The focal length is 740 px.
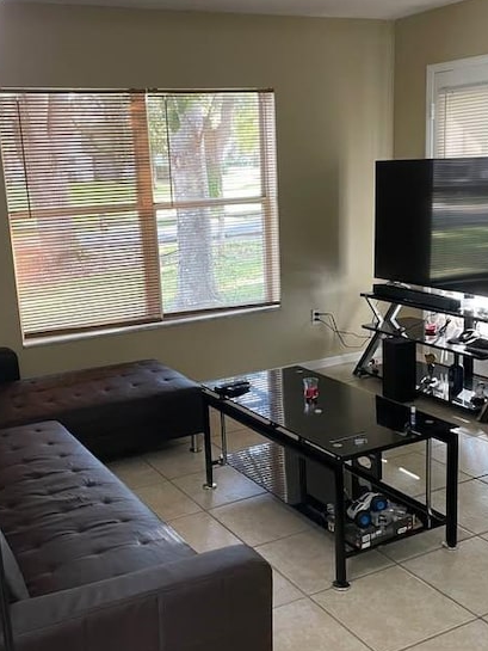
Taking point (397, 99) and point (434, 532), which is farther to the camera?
point (397, 99)

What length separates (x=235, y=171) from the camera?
16.1 ft

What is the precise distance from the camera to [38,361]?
4480 mm

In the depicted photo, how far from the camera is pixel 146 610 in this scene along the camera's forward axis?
1775 mm

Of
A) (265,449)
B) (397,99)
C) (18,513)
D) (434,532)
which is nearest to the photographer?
(18,513)

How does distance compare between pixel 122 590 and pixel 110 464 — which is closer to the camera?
pixel 122 590

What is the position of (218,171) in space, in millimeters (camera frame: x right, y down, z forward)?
(-164, -1005, 4840)

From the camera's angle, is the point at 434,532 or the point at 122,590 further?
the point at 434,532

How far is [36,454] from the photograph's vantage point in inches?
121

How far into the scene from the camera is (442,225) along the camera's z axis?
4.59 metres

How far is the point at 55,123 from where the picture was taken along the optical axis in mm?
4288

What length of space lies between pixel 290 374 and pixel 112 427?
942 millimetres

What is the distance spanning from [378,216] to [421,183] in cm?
43

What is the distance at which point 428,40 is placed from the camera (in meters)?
4.99

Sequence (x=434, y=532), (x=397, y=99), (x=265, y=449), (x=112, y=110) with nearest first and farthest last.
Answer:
(x=434, y=532)
(x=265, y=449)
(x=112, y=110)
(x=397, y=99)

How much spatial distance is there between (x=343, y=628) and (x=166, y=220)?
9.59ft

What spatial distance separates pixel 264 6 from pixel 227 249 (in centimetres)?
152

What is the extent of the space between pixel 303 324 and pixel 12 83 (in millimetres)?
2503

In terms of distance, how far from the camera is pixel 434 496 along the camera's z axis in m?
3.41

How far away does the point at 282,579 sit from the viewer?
2779mm

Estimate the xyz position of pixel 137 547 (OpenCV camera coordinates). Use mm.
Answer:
(-328, 684, 2284)

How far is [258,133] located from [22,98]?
155cm

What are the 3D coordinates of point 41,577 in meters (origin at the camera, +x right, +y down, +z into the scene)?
(-0.58, 0.72, 2.13)
